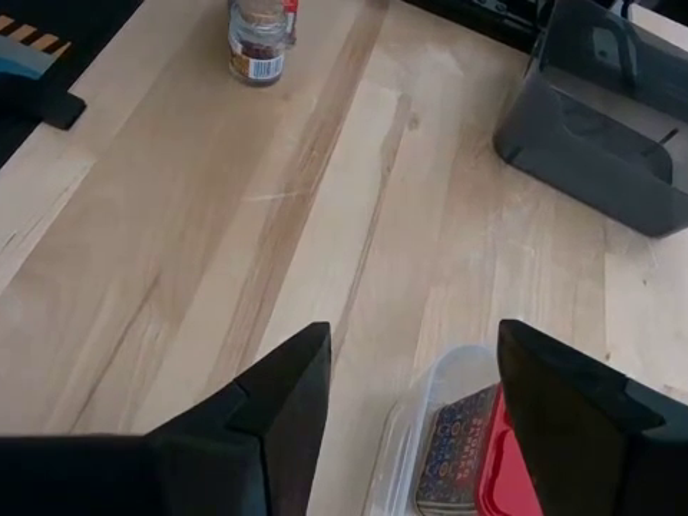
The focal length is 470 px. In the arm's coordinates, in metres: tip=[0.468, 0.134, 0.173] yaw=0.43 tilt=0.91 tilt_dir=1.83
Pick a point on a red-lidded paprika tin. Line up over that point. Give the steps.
Red-lidded paprika tin: pixel (475, 480)
Where the gripper would land: (315, 447)
Offset right in the picture ≈ 0.064 m
Offset up in the picture ≈ -0.021 m
Picture right, in the arm's axes = (cos(yaw), sin(yaw)) = (cos(0.43), sin(0.43)) = (0.909, 0.417)
Picture up, in the arm's axes = (-sin(yaw), cos(yaw)) = (-0.417, 0.909)
Move = offset right × picture right + offset up × picture up = 0.064 × (0.909, 0.417) + (-0.021) × (-0.417, 0.909) = (0.067, 0.008) m
New position = tip + move = (0.468, 0.134) + (0.067, 0.008) = (0.535, 0.142) m
Length of the move = √(0.067² + 0.008²) = 0.067 m
Lined up to begin with (within 0.02 m)? 0.067 ≥ 0.02, so no
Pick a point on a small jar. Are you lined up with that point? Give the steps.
Small jar: pixel (252, 42)
Where the gripper would land: (315, 447)
Offset right in the picture ≈ -0.067 m
Offset up in the picture ≈ 0.257 m
Picture right, in the arm's axes = (cos(yaw), sin(yaw)) = (cos(0.43), sin(0.43)) = (0.909, 0.417)
Picture up, in the arm's axes = (-sin(yaw), cos(yaw)) = (-0.417, 0.909)
Move = offset right × picture right + offset up × picture up = -0.067 × (0.909, 0.417) + 0.257 × (-0.417, 0.909) = (-0.168, 0.206) m
New position = tip + move = (0.468, 0.134) + (-0.168, 0.206) = (0.300, 0.340) m
Length of the move = √((-0.168)² + 0.206²) = 0.266 m
Lined up (within 0.02 m)? 0.266 ≥ 0.02, so no
